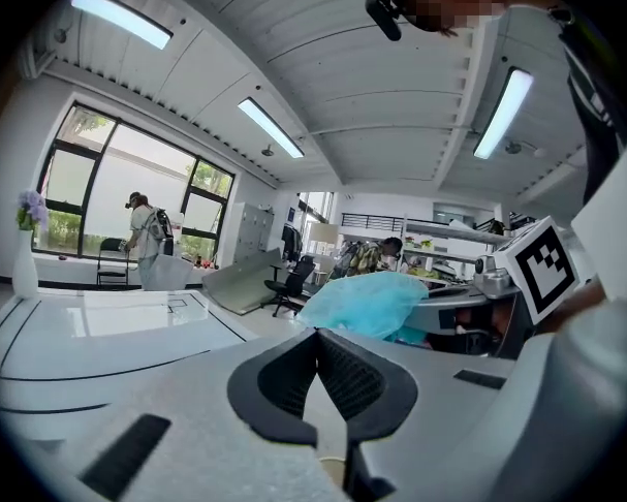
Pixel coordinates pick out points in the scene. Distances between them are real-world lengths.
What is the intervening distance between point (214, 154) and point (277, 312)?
321.3cm

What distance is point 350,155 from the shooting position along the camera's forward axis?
2.476 m

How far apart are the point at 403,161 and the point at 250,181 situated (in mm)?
3271

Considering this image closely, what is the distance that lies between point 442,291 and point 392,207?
7780 mm

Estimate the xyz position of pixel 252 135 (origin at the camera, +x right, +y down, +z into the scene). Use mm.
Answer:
(-1056, -2000, 2251)

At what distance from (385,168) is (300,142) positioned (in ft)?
5.406

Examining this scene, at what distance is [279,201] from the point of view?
4.433 meters

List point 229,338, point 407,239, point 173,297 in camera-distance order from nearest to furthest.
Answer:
point 229,338, point 173,297, point 407,239

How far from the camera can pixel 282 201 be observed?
4551 millimetres

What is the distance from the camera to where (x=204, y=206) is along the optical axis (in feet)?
9.358

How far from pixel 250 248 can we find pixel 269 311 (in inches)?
57.59

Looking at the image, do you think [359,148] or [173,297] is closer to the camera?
[173,297]

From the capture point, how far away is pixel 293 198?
501.6 cm

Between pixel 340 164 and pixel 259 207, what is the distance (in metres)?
1.966

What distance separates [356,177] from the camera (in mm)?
3173

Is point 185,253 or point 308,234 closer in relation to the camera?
point 185,253

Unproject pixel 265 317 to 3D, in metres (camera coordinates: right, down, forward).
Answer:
(-0.722, 1.016, 2.222)

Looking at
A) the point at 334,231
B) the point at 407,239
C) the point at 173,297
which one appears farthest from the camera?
the point at 334,231

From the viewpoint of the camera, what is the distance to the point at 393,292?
15.0 cm

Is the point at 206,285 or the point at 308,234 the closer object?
the point at 206,285

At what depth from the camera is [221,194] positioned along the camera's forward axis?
313.8cm

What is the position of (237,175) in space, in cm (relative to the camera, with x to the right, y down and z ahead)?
(-176.4, -175.7, 320.0)

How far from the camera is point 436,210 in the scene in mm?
7097
